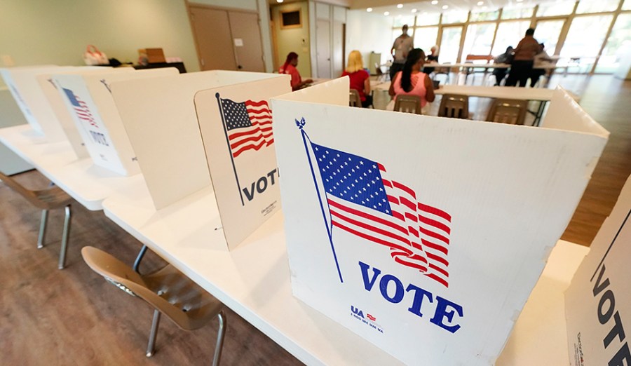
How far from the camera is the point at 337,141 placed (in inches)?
18.8

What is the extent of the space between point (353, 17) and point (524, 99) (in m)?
8.25

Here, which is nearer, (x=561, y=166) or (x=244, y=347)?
(x=561, y=166)

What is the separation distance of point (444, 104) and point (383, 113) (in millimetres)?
3332

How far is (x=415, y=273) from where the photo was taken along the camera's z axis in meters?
0.49

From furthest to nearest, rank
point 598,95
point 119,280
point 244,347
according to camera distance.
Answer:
1. point 598,95
2. point 244,347
3. point 119,280

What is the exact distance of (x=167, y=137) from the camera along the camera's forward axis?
1.13 m

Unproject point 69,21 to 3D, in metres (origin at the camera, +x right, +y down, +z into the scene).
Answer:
(-3.22, -2.11, 3.41)

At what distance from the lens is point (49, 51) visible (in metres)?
3.35

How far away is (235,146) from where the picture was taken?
34.8 inches

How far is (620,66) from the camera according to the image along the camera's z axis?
8883mm

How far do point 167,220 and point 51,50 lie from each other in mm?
4021

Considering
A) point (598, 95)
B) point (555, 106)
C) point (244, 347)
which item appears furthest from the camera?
point (598, 95)

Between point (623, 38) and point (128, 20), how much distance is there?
47.9 feet

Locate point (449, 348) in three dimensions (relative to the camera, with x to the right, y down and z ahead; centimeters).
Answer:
(27, 33, 53)

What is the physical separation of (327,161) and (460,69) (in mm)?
12821

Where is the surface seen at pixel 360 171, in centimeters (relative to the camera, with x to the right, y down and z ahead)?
(8, -2, 48)

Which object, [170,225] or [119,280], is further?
[170,225]

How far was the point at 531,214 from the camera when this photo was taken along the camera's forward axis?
352 mm

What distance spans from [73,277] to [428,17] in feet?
46.5

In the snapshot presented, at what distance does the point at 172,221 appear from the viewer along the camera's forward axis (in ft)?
3.62

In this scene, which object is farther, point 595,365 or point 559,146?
point 595,365

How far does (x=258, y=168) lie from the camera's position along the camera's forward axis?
3.33ft
